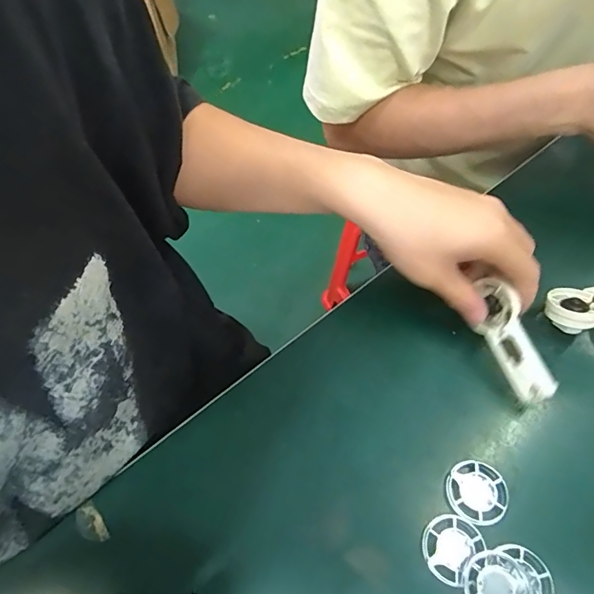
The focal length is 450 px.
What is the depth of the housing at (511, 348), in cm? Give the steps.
Endpoints: (481, 278), (536, 403)
Real size ≈ 10.0 cm
Apparent size = √((536 - 481)² + (403 - 278)²) = 137 px
Depth = focal length × real size / apparent size = 450 × 10.0 / 137 = 32.8 cm
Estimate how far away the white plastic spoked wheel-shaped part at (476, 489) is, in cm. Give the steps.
Endpoints: (476, 461), (476, 525)
Real size ≈ 4.3 cm
Apparent size = 525 - 461 = 64 px
Depth = focal length × real size / apparent size = 450 × 4.3 / 64 = 30.2 cm
